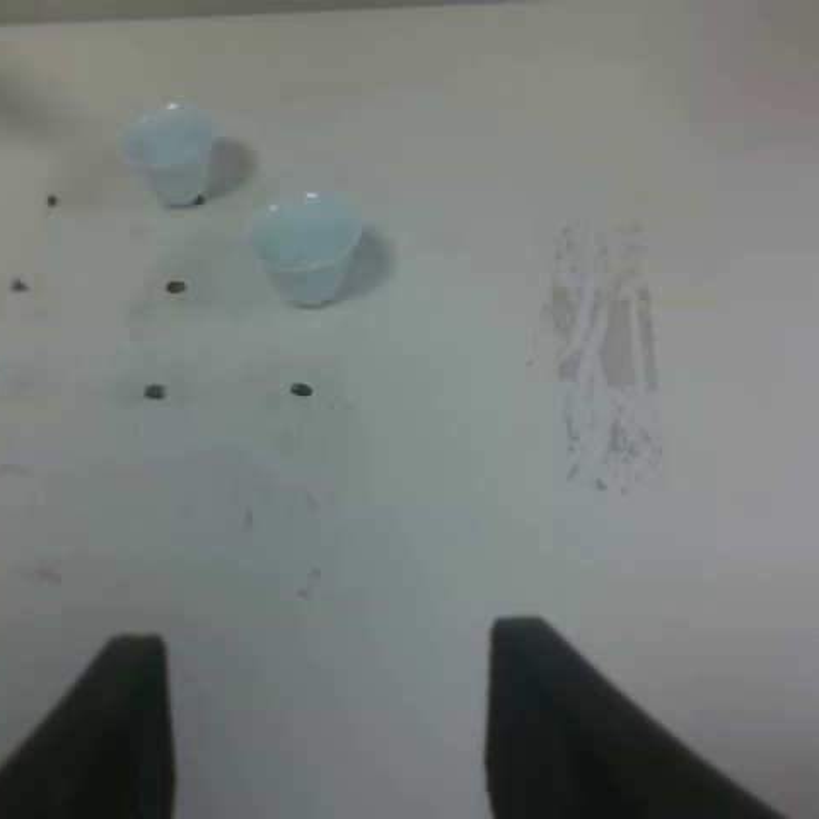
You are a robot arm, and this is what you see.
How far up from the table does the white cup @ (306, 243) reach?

41 millimeters

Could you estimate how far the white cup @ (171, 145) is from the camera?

583 millimeters

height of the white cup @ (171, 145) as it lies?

43 millimeters

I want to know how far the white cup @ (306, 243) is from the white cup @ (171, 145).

112 millimeters

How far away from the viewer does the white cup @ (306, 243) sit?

527 millimeters

